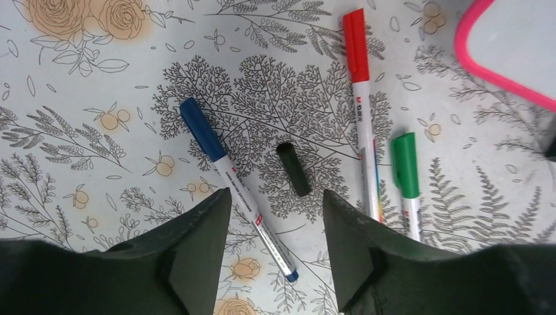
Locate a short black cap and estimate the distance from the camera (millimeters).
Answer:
[293, 170], 178 millimeters

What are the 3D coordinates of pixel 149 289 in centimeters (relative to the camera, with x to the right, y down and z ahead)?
(-2.8, 2.8, 6.1)

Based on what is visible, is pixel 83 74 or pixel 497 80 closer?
pixel 497 80

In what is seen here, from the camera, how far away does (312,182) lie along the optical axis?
0.625 feet

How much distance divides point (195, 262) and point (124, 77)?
146mm

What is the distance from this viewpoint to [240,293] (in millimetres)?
210

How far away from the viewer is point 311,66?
17.6 centimetres

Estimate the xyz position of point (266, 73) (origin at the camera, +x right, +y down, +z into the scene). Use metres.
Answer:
(-0.008, -0.055, 0.178)

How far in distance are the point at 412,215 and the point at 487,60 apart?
0.098m

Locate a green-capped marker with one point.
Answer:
(406, 174)

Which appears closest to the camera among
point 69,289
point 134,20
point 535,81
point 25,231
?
point 69,289

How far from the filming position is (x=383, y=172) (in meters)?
0.188

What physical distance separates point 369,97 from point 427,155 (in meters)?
0.057

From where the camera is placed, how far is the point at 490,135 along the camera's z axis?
18.0 centimetres

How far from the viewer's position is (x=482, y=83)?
0.174 meters

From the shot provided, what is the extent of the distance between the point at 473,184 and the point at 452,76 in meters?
0.073

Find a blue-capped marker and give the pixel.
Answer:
(233, 183)

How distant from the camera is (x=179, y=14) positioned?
0.568 ft

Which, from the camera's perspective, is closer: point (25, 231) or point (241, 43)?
point (241, 43)

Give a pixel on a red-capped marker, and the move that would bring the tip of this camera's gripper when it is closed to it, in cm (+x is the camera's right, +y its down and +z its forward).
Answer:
(362,98), offset (5.2, -5.6, 2.0)

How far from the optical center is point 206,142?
0.583ft
